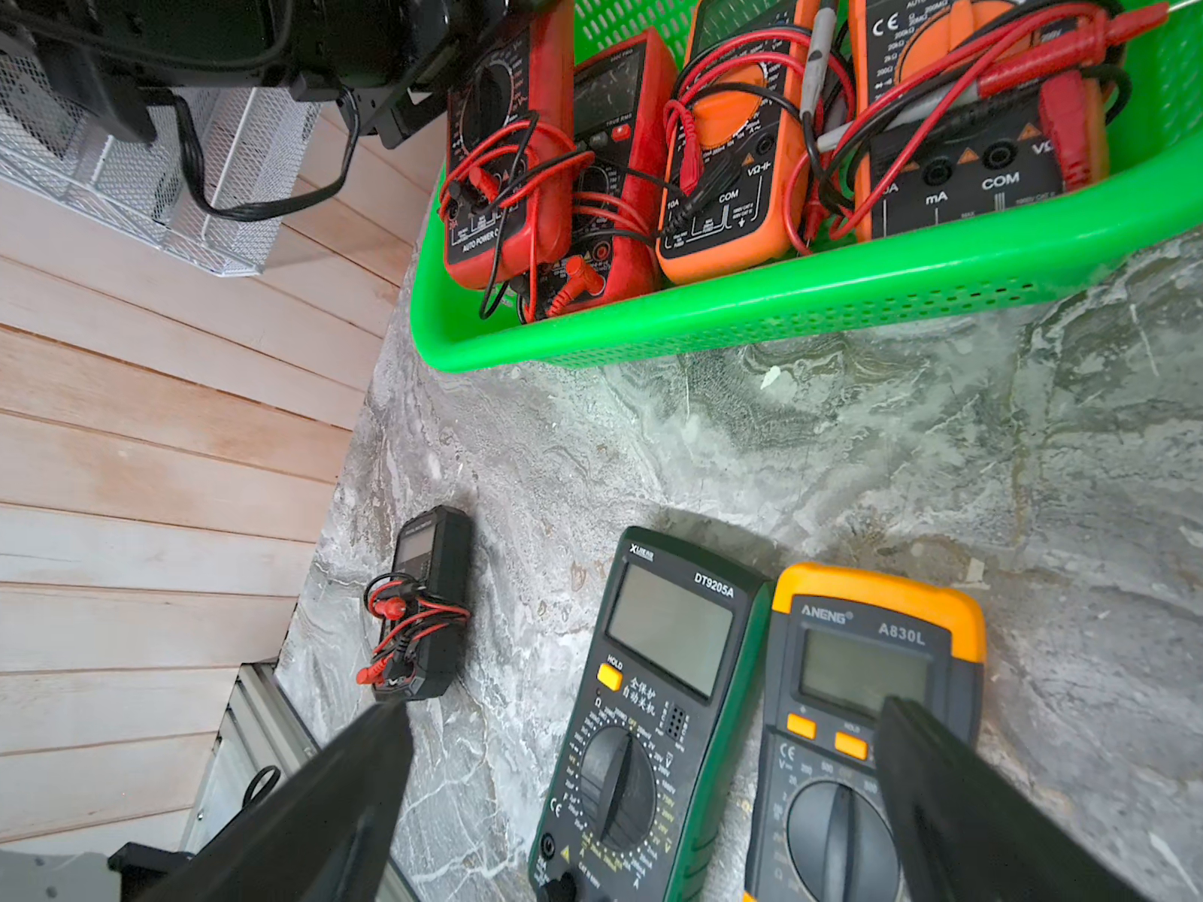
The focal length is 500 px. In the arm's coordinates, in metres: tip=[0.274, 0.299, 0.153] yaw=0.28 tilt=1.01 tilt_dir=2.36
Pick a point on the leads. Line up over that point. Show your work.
Leads: at (613, 202)
Where the gripper would land: (845, 697)
Gap right in the picture ≈ -0.080 m
Gap up in the picture ≈ 0.226 m
Picture right, in the arm's axes = (cos(yaw), sin(yaw)) = (cos(0.28), sin(0.28)) = (0.961, 0.276)
Picture up, in the arm's axes = (-sin(yaw), cos(yaw)) = (-0.276, 0.961)
Move = gap right · picture right + gap up · picture up = -0.080 · (0.961, 0.276) + 0.226 · (-0.276, 0.961) = (-0.139, 0.195) m
Target = tip + move = (0.274, 0.299) + (-0.139, 0.195) = (0.135, 0.494) m
Length of the move = √((-0.139)² + 0.195²) = 0.239 m
Already lined up (within 0.02 m)? 0.239 ≥ 0.02, so no
